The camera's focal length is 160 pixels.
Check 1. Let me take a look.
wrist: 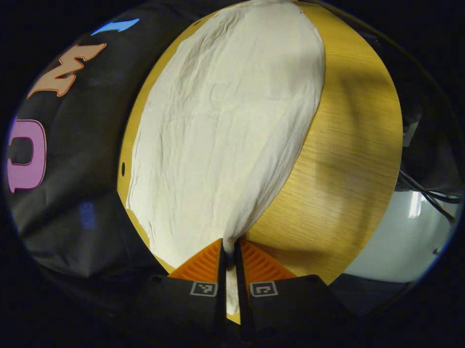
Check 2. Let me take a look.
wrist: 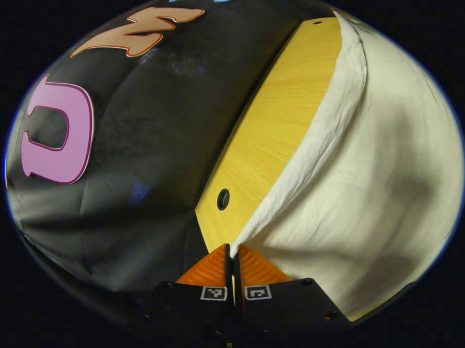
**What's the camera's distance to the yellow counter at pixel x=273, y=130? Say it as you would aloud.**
Twenty-nine centimetres.

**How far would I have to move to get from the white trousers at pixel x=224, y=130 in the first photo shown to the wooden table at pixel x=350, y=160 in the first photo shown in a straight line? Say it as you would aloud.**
Eleven centimetres.

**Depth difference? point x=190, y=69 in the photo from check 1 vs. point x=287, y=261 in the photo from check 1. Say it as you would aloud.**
Seven centimetres.

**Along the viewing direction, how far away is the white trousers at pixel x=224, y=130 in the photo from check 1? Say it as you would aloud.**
Fourteen centimetres.

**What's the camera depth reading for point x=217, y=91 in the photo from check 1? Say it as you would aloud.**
Fifteen centimetres.

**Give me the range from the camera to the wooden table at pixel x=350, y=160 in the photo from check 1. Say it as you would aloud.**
Eight centimetres.

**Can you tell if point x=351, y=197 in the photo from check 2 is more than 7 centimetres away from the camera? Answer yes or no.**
Yes.

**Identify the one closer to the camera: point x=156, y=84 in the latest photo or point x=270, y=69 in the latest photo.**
Point x=156, y=84 in the latest photo.

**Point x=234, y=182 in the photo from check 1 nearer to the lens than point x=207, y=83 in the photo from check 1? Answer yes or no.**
Yes.

